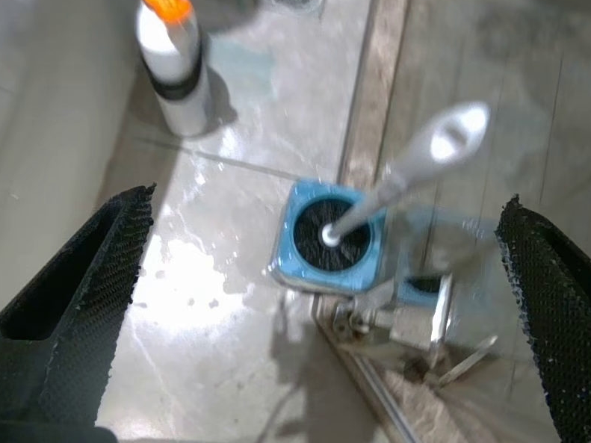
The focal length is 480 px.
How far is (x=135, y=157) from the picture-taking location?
647 mm

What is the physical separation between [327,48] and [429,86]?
0.156 meters

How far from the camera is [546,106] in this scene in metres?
0.718

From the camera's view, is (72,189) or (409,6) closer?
(72,189)

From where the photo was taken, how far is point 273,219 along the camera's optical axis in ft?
2.172

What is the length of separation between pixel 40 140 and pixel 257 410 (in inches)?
16.37

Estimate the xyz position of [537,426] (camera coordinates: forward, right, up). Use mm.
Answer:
(646, 324, -274)

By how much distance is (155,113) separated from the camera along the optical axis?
2.159 feet

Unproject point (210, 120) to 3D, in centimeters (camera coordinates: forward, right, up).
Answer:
(66.7, -11.7, 13.8)

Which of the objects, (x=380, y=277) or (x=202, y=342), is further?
(x=202, y=342)

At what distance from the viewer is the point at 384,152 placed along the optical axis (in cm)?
64.6

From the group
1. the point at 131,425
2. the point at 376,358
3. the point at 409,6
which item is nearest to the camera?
the point at 376,358

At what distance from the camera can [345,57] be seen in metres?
0.716

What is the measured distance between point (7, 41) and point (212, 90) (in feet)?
1.324

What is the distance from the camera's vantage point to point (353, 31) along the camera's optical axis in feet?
2.378

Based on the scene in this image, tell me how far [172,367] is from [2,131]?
0.395 metres

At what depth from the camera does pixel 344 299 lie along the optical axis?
1.983 feet
